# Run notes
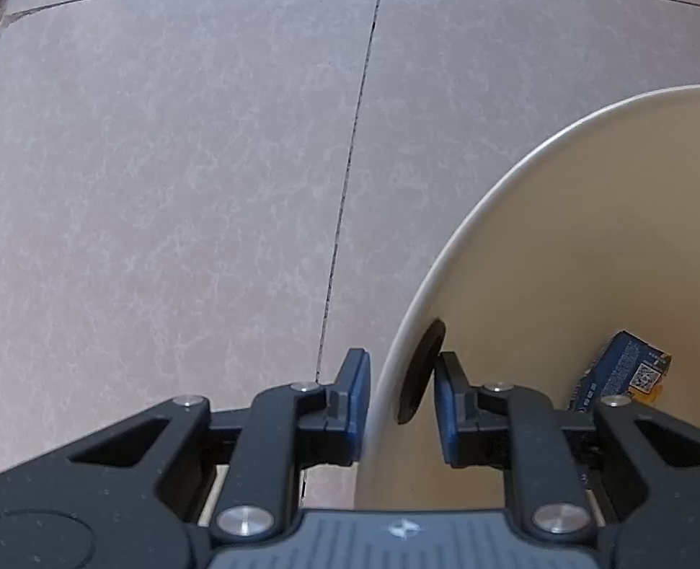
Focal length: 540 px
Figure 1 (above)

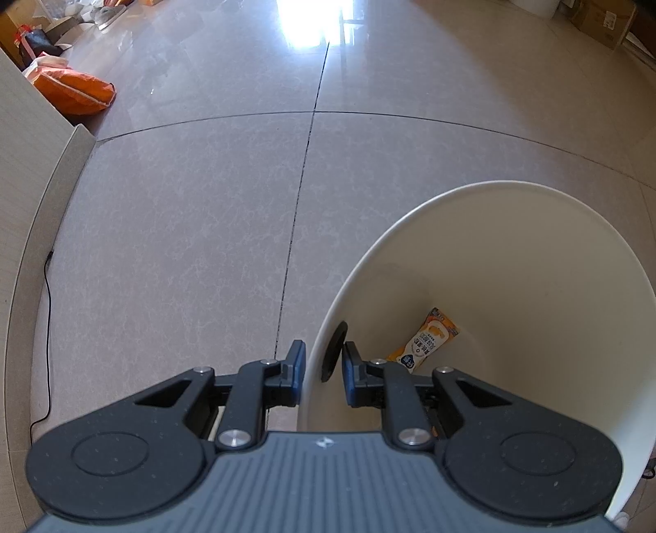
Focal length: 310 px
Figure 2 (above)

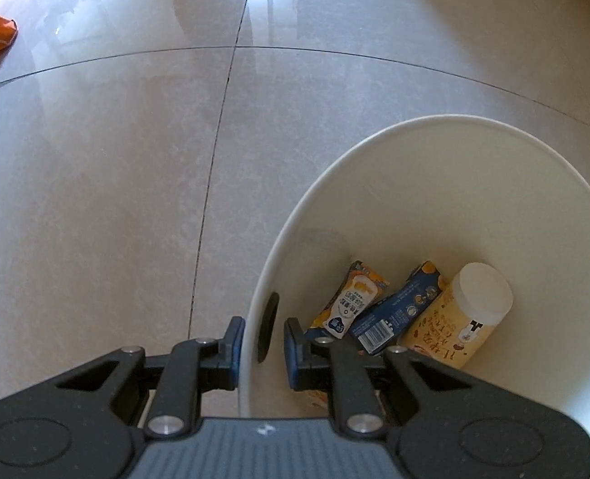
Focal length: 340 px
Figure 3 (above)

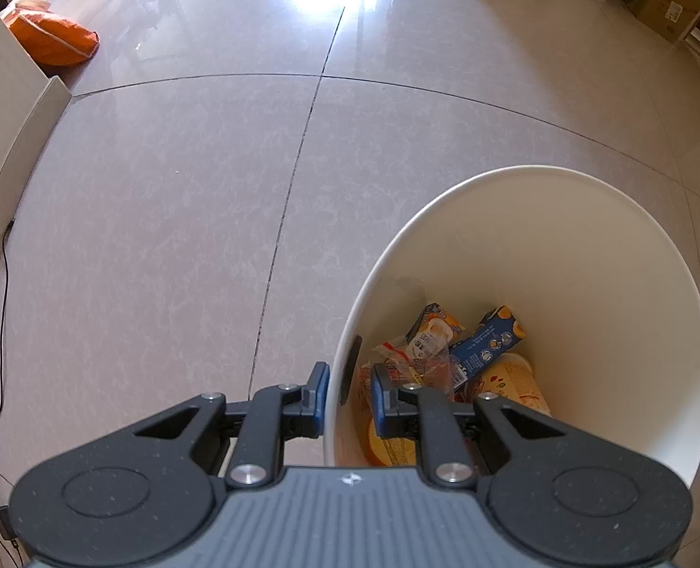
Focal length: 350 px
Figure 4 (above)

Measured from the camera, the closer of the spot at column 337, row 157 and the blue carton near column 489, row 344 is the blue carton near column 489, row 344.
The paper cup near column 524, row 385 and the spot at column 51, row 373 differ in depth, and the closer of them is the paper cup near column 524, row 385.
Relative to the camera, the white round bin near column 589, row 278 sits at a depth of 21 cm.
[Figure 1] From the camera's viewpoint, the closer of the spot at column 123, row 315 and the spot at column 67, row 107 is the spot at column 123, row 315.
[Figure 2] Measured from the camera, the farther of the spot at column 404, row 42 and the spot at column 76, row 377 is the spot at column 404, row 42.
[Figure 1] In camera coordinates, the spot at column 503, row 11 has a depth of 44 cm.
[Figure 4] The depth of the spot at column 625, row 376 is 20 cm.
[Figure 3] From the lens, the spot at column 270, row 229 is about 40 cm away.
